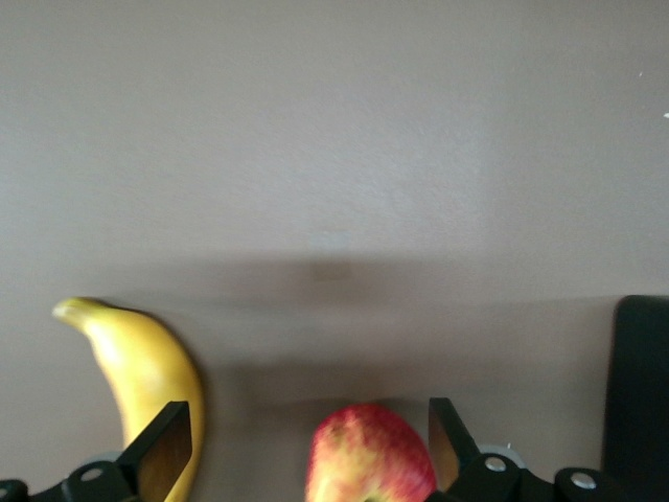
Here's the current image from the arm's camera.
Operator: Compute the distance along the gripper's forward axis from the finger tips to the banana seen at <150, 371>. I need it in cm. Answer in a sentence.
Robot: In the pointing direction, the distance still to close between the jaws and the banana seen at <150, 371> is 5.3 cm.
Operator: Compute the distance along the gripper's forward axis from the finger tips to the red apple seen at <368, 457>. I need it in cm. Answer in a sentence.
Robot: In the pointing direction, the distance still to close between the jaws and the red apple seen at <368, 457> is 2.9 cm.
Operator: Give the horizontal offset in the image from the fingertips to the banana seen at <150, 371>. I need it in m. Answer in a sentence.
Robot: I need to move sideways to line up with the banana seen at <150, 371>, and the move is 0.091 m to the left.
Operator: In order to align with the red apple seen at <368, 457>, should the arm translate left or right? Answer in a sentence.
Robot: To line up with the red apple seen at <368, 457>, the gripper must shift right.
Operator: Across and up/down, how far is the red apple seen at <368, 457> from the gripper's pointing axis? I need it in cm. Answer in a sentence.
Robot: Aligning the claw with the red apple seen at <368, 457> in the end effector's frame takes 2.5 cm to the right and 3.9 cm down.
